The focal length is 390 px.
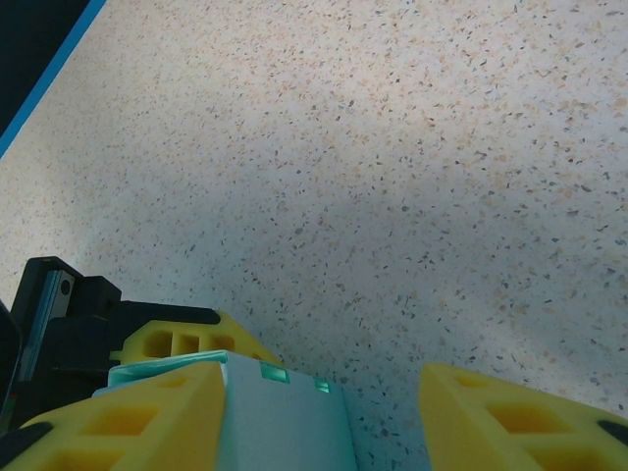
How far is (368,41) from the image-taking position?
24.1cm

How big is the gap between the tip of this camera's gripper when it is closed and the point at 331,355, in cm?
10.2

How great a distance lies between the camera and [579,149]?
0.536 ft

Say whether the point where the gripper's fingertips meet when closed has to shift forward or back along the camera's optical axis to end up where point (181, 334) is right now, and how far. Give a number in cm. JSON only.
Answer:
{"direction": "forward", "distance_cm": 5.2}

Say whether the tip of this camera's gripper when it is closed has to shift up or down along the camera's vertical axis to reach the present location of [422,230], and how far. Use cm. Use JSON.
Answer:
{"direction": "up", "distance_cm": 3.9}

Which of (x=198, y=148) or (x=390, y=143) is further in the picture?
(x=198, y=148)

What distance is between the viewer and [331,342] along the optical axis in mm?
194

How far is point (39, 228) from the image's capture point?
0.385 meters

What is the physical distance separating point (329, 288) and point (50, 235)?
1.030 feet

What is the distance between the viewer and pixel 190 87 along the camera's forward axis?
32.5cm

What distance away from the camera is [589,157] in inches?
6.33

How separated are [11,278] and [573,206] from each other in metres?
0.474

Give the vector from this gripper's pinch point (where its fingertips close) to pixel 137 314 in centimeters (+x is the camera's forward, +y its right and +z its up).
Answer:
(5.1, -6.8, 0.6)

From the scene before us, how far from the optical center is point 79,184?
1.214 ft

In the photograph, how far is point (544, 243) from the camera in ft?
0.524

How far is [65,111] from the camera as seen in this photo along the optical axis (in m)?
0.439

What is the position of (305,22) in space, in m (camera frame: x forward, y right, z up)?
(0.276, -0.007, 0.157)

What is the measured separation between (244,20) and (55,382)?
11.67 inches

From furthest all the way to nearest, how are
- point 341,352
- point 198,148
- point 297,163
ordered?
1. point 198,148
2. point 297,163
3. point 341,352

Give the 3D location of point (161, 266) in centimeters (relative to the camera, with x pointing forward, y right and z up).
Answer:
(27.5, -11.1, -1.9)

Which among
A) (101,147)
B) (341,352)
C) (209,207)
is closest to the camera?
(341,352)

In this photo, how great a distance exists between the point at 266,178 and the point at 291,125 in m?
0.039

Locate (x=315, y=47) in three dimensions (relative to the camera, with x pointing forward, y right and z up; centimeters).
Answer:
(26.3, 0.0, 13.2)

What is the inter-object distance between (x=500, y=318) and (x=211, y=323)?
119mm

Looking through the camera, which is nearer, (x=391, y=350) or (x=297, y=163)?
(x=391, y=350)

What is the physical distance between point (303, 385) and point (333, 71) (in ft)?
0.641

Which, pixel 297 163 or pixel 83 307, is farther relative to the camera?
pixel 297 163
